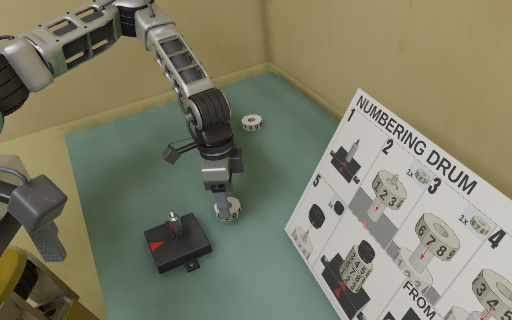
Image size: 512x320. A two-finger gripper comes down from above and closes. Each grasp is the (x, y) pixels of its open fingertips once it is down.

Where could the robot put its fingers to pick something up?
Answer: [[238, 126], [266, 123]]

